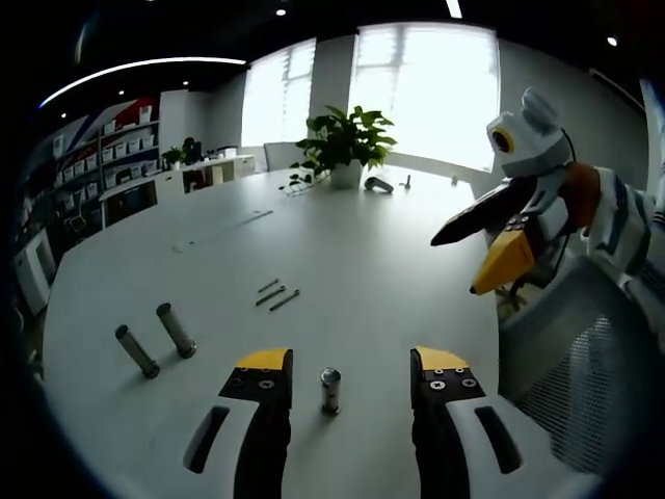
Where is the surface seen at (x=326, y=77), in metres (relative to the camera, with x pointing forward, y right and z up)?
(2.217, -0.284, 2.350)

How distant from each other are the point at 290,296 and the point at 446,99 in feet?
8.363

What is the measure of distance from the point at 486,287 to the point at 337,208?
0.564m

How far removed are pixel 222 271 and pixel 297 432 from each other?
0.278 m

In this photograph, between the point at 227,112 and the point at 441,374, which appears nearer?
the point at 441,374

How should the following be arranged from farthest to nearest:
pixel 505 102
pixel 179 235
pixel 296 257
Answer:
pixel 505 102 → pixel 179 235 → pixel 296 257

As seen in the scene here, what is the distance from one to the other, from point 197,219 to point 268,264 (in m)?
0.357

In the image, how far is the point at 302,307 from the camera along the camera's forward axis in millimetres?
276

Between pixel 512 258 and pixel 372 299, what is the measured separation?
0.211 m

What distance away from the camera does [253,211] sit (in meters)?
0.586

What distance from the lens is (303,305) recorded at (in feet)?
0.922

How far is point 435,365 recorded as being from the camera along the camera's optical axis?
3.40 inches

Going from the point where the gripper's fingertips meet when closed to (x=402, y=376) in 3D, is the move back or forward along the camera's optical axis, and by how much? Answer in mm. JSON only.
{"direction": "forward", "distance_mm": 80}

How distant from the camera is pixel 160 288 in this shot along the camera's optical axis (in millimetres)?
263

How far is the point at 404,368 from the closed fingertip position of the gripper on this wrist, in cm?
12.0

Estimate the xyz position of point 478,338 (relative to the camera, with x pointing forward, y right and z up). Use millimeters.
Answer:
(237, 170, -109)

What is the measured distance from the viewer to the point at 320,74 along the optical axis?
87.61 inches

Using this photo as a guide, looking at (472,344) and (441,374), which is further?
(472,344)

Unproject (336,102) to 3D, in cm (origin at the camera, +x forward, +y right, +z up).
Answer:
(232.7, -15.4, 194.4)

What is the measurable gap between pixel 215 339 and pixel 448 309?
0.309 meters

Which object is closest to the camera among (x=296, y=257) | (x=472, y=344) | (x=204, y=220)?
(x=472, y=344)

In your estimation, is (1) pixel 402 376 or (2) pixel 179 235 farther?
(2) pixel 179 235

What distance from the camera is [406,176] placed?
1.376 meters

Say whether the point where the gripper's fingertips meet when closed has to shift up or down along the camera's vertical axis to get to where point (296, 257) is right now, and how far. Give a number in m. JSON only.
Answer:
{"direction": "up", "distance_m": 0.055}

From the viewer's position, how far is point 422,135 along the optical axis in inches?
82.39

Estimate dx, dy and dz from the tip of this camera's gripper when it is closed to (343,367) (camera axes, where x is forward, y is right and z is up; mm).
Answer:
(88, -8, -55)

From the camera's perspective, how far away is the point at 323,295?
301mm
